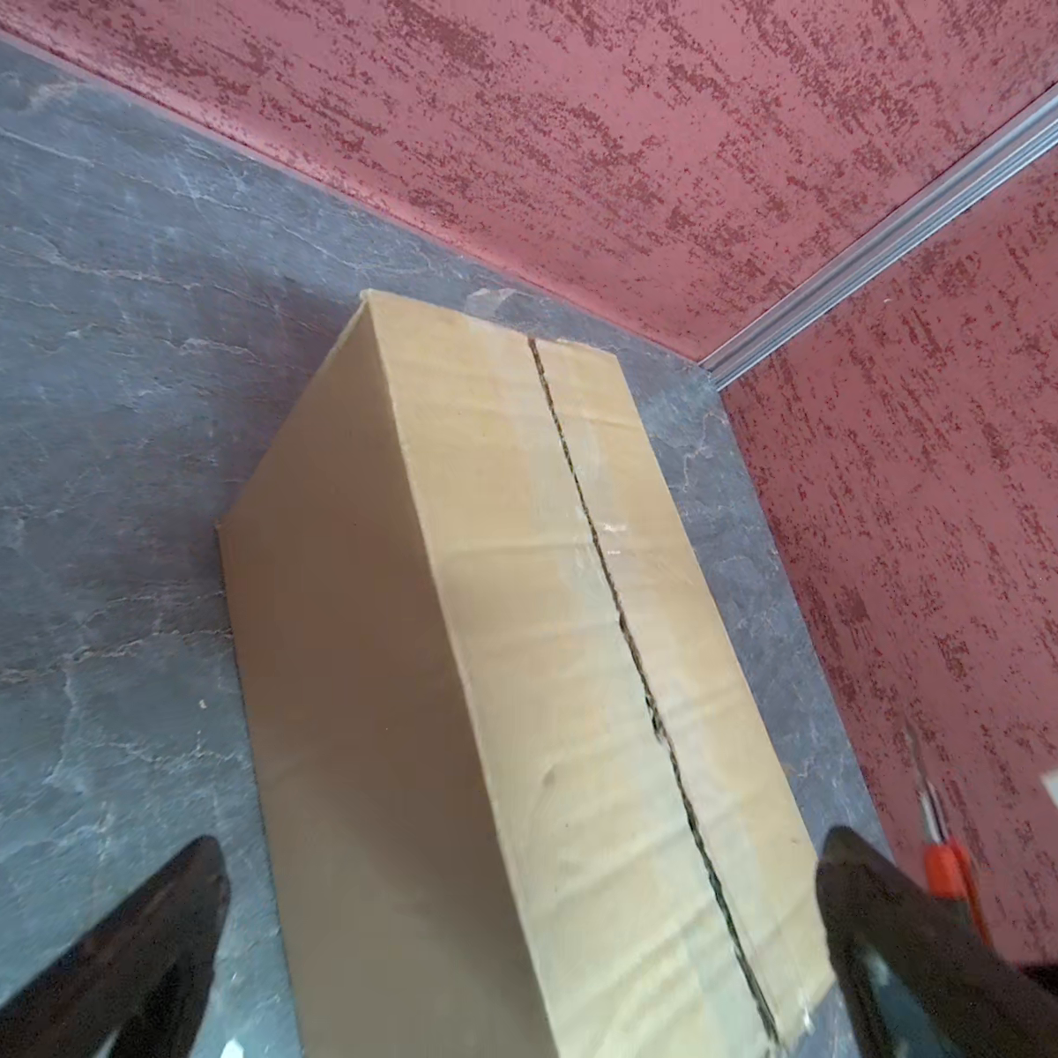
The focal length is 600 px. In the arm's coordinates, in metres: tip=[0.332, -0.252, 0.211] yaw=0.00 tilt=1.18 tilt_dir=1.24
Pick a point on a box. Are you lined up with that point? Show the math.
Box: at (508, 686)
Going straight down, the gripper lands at: (185, 925)
Offset right in the image: about 0.025 m
Offset up in the image: about 0.044 m
Image right, in the arm's axes = (cos(yaw), sin(yaw)) = (cos(0.00), sin(0.00)) = (1.000, 0.000)
Image up, in the arm's axes = (-sin(yaw), cos(yaw)) = (0.000, 1.000)
Move = offset right * image right + offset up * image up = 0.025 * (1.000, 0.000) + 0.044 * (0.000, 1.000) = (0.025, 0.044) m
Goal = tip + move = (0.332, -0.252) + (0.025, 0.044) = (0.357, -0.208) m
Distance to move = sqrt(0.025^2 + 0.044^2) = 0.051 m
Lined up (within 0.02 m)? 0.051 >= 0.02, so no
